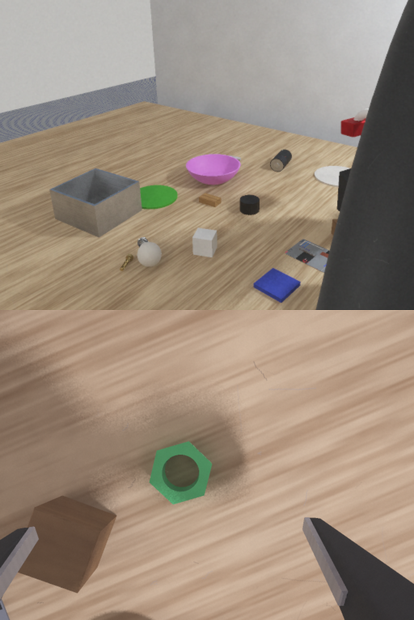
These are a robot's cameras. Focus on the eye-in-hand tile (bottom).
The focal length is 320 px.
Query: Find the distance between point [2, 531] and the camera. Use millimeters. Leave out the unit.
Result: 157
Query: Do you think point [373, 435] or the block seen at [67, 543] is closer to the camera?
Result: block seen at [67, 543]
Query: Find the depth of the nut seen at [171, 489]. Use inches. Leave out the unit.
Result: 5.7
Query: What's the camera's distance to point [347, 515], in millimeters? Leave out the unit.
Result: 162
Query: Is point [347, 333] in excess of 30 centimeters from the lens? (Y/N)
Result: N.
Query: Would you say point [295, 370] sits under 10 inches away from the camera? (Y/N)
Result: Y.
